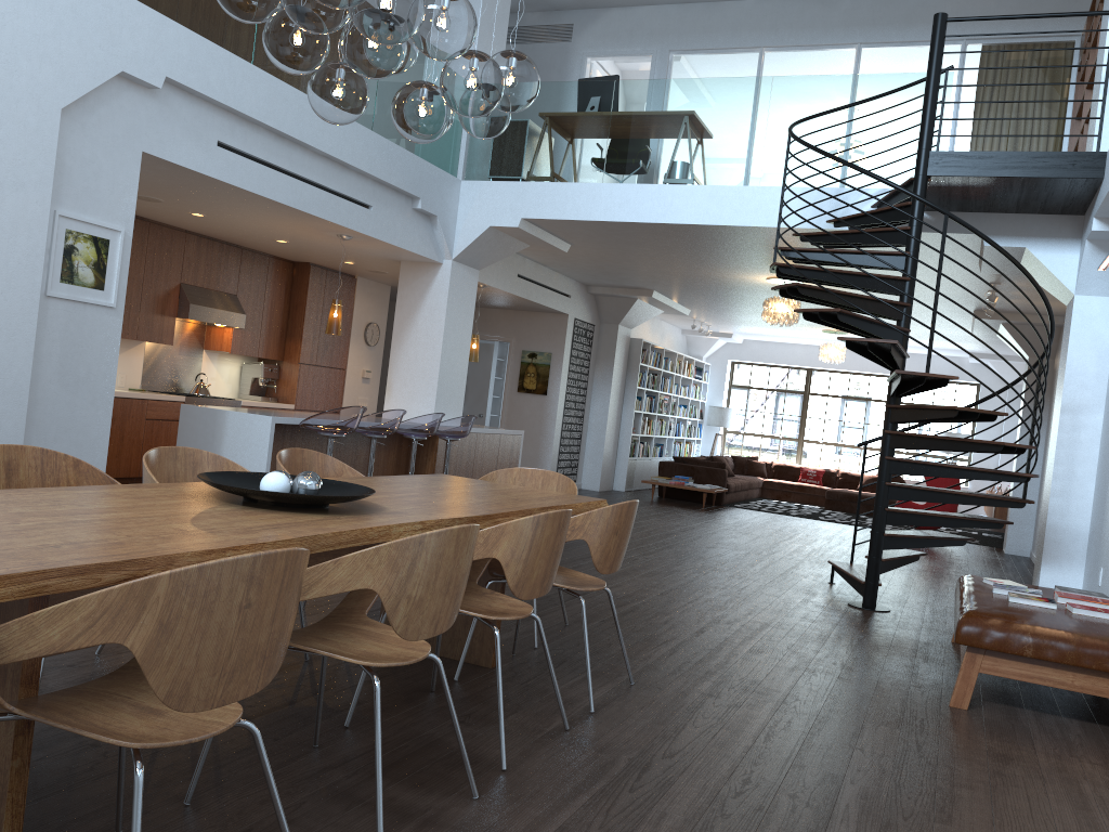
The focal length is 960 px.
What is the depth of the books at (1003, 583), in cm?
563.8
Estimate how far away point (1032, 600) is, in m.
5.041
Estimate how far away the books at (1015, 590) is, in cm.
532.4
